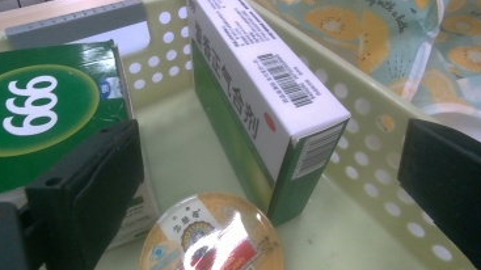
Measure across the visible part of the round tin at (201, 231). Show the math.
Real size ≈ 6.3 cm
Edge pixels: (151, 231), (274, 231)
Size in the image = 274 - 151 = 123 px
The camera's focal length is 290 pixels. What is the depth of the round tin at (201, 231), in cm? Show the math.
Depth = focal length · real size / size in the image = 290 · 6.3 / 123 = 14.9 cm
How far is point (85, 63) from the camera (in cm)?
14.7
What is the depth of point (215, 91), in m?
0.186
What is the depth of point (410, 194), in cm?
9.0
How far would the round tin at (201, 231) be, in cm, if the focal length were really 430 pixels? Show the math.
Depth = focal length · real size / size in the image = 430 · 6.3 / 123 = 22.0 cm
